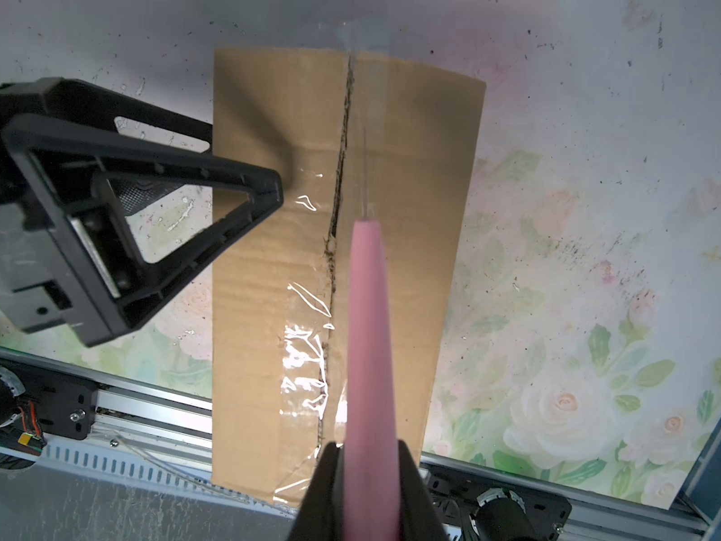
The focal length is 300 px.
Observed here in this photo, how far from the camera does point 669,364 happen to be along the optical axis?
37.1 cm

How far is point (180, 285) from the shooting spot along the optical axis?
12.2 cm

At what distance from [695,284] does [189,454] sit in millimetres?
634

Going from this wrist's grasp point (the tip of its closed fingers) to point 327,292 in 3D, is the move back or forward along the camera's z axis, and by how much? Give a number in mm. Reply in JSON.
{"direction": "forward", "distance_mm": 71}

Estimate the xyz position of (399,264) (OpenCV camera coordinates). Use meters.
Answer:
(0.022, -0.002, 0.165)

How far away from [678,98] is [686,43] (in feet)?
0.15

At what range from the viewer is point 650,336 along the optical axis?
0.36 meters

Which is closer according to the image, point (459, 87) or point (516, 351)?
point (459, 87)

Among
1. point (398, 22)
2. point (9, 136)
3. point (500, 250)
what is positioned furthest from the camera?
point (500, 250)

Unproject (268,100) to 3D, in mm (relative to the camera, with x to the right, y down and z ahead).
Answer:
(-43, -75, 148)

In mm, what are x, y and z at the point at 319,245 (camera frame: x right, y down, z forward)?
(-21, -12, 159)

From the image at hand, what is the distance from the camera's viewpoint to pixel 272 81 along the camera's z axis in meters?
0.15

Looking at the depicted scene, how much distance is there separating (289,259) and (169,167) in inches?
2.56

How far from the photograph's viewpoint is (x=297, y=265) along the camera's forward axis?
0.527ft

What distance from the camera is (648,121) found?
12.67 inches

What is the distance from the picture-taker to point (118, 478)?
369 mm

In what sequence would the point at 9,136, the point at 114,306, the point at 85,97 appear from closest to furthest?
the point at 9,136
the point at 114,306
the point at 85,97

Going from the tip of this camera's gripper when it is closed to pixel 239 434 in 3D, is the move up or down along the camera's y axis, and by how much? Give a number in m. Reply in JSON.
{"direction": "down", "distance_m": 0.037}

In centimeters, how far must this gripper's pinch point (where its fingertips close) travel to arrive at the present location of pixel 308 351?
8.2

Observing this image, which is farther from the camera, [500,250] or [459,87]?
[500,250]

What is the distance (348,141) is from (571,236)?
306mm

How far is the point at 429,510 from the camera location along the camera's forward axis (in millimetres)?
57

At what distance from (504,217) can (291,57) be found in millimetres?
269

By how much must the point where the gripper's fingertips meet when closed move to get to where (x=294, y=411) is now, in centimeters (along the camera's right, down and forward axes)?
(-3.8, 2.2, 8.2)

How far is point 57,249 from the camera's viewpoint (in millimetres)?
98

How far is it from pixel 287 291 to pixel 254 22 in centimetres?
26.9
